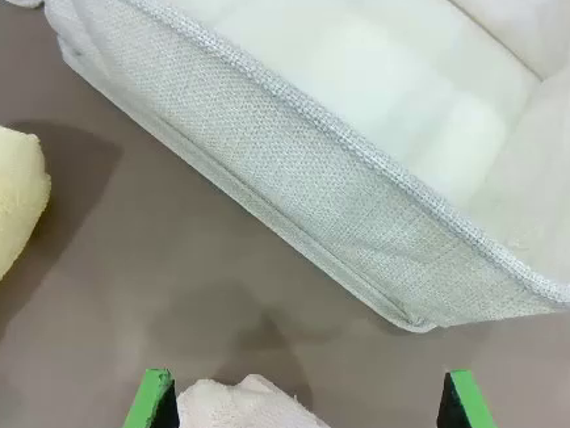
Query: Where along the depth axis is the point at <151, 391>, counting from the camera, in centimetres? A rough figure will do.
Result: 12 centimetres
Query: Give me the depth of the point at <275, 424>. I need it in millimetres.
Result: 175 millimetres
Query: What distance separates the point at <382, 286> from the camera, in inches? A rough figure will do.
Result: 9 inches
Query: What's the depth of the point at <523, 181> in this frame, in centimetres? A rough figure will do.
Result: 23 centimetres
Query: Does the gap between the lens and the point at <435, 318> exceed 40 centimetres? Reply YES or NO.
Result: NO
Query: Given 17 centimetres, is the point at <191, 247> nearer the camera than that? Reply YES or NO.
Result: NO
